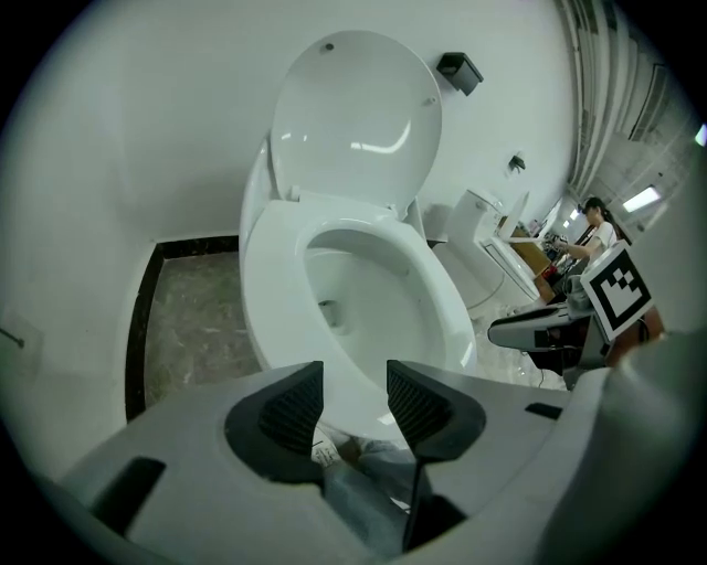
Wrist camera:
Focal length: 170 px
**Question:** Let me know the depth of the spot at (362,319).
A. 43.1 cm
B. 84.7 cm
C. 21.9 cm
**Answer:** A. 43.1 cm

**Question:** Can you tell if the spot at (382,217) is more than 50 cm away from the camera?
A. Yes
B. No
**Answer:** B. No

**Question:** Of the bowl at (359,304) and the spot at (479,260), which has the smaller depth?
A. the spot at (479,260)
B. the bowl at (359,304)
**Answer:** B. the bowl at (359,304)

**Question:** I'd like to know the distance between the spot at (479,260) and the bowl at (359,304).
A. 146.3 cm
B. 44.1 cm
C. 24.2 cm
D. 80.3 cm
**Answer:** D. 80.3 cm

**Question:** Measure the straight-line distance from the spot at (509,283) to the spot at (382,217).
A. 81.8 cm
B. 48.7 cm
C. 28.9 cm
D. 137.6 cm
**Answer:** A. 81.8 cm

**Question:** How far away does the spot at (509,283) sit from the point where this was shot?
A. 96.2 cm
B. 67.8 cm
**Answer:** B. 67.8 cm

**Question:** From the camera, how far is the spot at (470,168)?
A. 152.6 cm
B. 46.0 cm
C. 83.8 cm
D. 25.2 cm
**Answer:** C. 83.8 cm

